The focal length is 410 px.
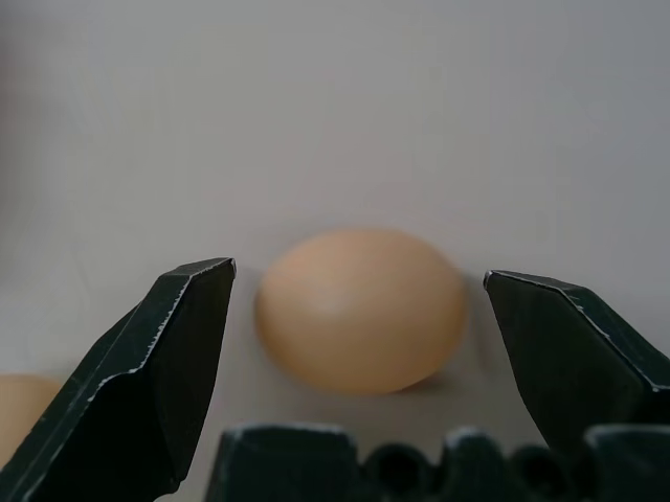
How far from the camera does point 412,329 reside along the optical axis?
3.33 inches

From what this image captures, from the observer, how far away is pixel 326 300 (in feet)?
0.279

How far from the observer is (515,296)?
83 mm

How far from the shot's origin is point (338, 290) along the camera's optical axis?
8.6 centimetres

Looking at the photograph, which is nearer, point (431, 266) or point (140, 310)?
point (140, 310)

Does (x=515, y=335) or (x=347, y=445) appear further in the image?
(x=515, y=335)

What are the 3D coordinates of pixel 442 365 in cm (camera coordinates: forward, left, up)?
(9.2, -2.5, -2.6)

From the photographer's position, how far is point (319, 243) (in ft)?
0.318

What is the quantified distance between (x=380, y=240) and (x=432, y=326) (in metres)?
0.022

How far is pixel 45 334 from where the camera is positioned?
113 millimetres

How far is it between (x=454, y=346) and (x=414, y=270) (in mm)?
21

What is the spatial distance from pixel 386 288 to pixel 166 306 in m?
0.043

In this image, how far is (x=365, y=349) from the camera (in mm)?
82

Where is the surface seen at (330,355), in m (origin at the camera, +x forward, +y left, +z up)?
(0.082, 0.000, -0.021)

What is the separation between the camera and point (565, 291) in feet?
0.234

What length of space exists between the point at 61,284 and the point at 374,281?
9.4 cm

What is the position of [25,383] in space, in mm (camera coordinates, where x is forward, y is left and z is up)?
(91, 68, -30)

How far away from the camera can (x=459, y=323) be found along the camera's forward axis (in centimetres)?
9.3

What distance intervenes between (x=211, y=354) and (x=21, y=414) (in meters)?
0.044

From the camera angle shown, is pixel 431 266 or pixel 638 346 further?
pixel 431 266
